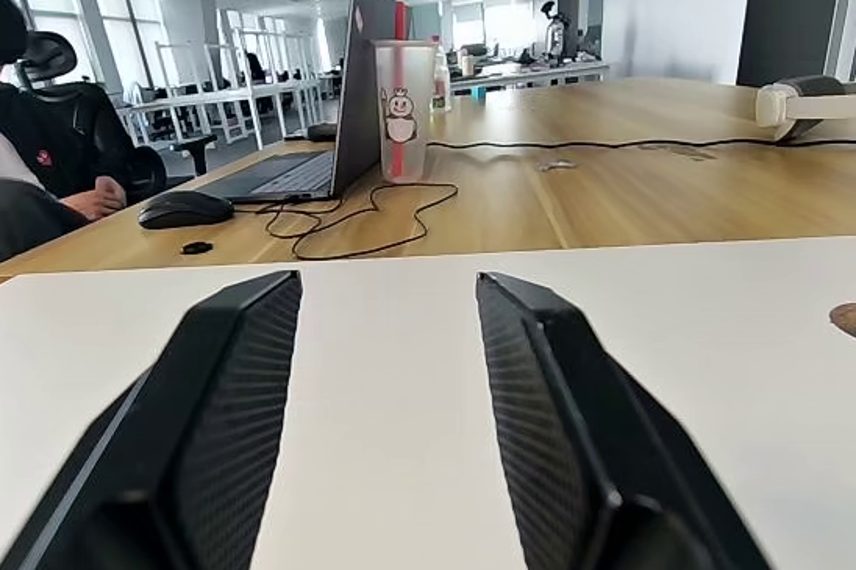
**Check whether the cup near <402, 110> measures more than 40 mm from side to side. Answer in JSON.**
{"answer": true}

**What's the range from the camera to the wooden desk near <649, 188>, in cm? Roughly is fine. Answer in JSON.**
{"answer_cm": 48}

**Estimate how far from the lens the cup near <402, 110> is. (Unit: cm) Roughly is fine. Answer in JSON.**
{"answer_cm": 57}

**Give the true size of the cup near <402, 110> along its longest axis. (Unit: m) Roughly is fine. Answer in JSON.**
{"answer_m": 0.16}

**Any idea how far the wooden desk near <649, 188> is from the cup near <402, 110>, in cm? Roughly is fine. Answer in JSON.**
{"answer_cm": 29}

